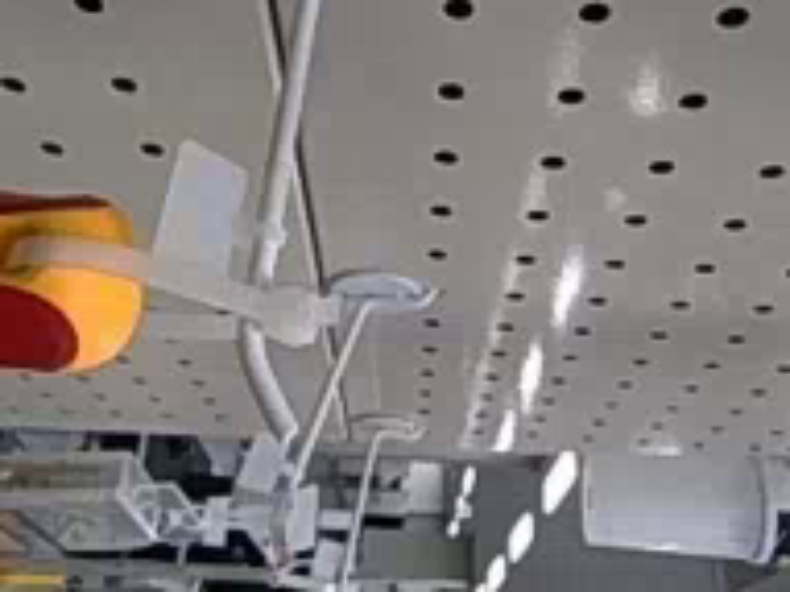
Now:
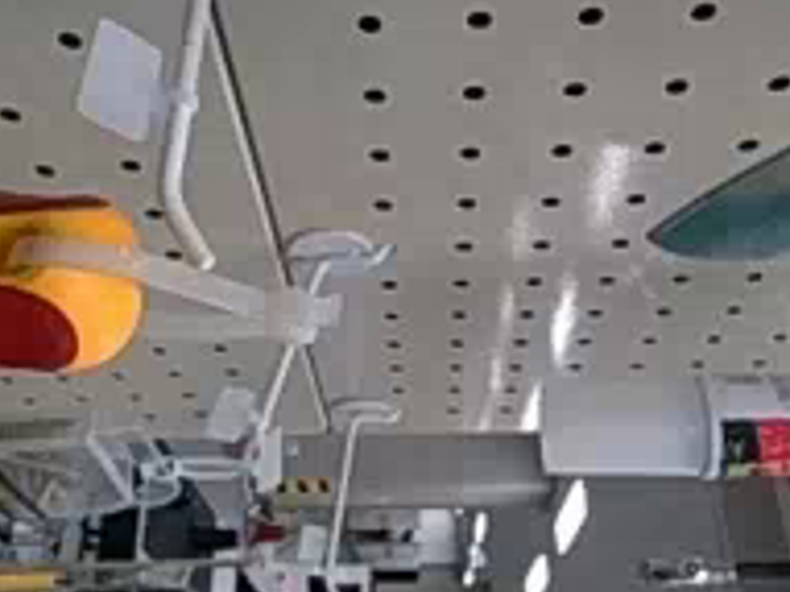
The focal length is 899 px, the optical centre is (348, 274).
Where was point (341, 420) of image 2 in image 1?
[362, 433]
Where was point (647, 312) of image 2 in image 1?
[694, 364]
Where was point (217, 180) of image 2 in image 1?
hidden
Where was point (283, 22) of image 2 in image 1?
[357, 84]
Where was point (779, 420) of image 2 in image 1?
out of view
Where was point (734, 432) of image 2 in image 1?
out of view
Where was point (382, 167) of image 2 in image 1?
[442, 221]
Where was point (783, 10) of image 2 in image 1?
out of view
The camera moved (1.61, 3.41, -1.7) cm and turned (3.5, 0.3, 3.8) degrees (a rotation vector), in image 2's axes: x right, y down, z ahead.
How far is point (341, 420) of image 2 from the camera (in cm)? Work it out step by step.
Match in image 1: (362, 433)
Lens distortion: small
With the camera's turn undone = (362, 433) rotated by (-3.5, -0.3, -3.8) degrees = (370, 489)
Disparity in y = 489 − 420 = 69 px
Pixels from centre = 489 − 274 = 215 px
Depth = (focal length × move down − pixels from centre × move ahead) / disparity = (899 × 3.41 − 215 × (-1.7)) / 69 = (3065.59 − (-365.5)) / 69 = 3431.09 / 69 = 49.7 cm
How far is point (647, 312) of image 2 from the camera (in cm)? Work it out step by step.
Match in image 1: (694, 364)
Lens distortion: small
With the camera's turn undone = (694, 364) rotated by (-3.5, -0.3, -3.8) degrees = (698, 396)
Disparity in y = 396 − 312 = 84 px
Pixels from centre = 396 − 274 = 122 px
Depth = (focal length × move down − pixels from centre × move ahead) / disparity = (899 × 3.41 − 122 × (-1.7)) / 84 = (3065.59 − (-207.4)) / 84 = 3272.99 / 84 = 39.0 cm
